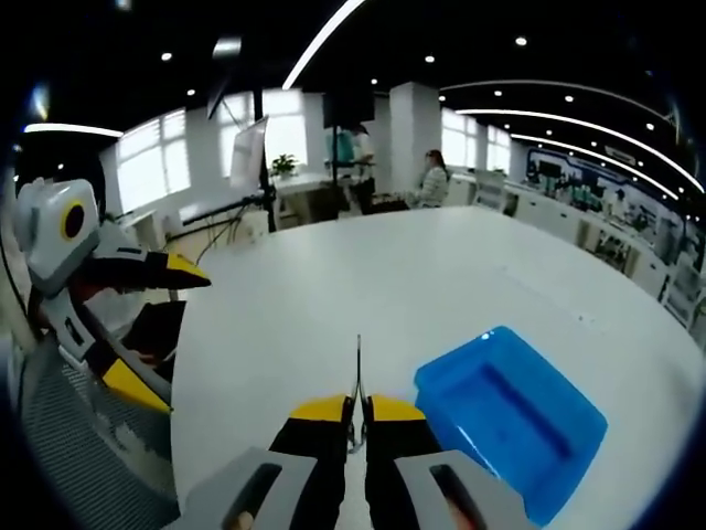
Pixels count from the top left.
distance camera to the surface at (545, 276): 38.9 centimetres
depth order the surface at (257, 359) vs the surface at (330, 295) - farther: the surface at (330, 295)
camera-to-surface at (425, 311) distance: 31.3 centimetres
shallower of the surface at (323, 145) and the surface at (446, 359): the surface at (446, 359)
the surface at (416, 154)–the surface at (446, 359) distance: 415.8 centimetres
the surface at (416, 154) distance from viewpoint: 350.7 centimetres
